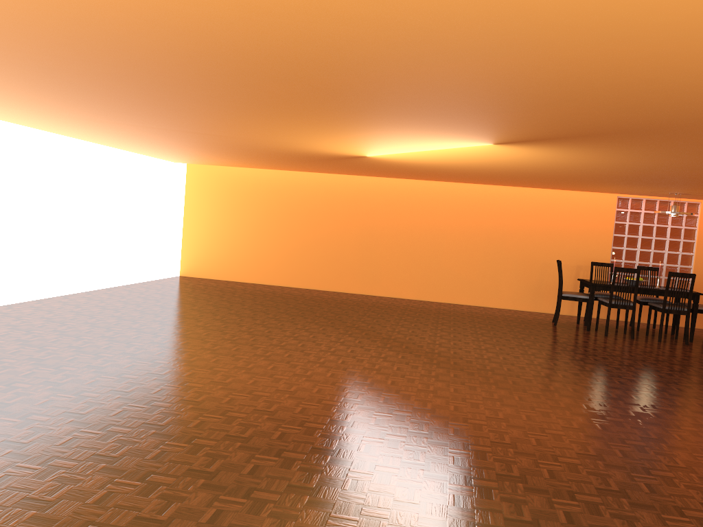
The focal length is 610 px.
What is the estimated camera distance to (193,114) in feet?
13.9

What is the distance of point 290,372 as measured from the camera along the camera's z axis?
4.16m

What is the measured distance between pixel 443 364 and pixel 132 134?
3576 millimetres

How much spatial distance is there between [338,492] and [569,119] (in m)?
2.30

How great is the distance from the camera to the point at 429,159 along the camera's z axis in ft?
19.1

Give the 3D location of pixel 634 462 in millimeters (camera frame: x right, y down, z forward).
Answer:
(1390, 976, 2989)

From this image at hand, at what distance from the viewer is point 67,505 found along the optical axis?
2110mm

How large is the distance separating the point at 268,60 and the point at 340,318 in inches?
172

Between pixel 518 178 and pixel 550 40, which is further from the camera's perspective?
pixel 518 178

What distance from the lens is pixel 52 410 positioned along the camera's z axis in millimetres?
3045

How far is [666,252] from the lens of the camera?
836 cm

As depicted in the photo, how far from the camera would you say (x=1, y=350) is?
4.12 meters

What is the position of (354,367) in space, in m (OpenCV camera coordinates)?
(0.02, 0.76, 4.46)

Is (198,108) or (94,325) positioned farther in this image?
(94,325)

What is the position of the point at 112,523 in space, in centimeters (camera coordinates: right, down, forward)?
(-79, 86, 202)

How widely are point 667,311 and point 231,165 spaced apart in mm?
5898

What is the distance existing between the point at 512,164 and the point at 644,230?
3763mm

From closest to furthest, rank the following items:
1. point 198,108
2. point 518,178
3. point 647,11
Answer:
point 647,11
point 198,108
point 518,178

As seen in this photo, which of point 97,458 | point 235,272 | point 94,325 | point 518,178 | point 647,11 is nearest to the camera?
point 647,11

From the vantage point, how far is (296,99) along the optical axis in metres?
3.41

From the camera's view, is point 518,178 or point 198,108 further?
point 518,178

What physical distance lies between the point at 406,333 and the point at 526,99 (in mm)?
3504

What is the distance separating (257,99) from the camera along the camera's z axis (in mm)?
3487
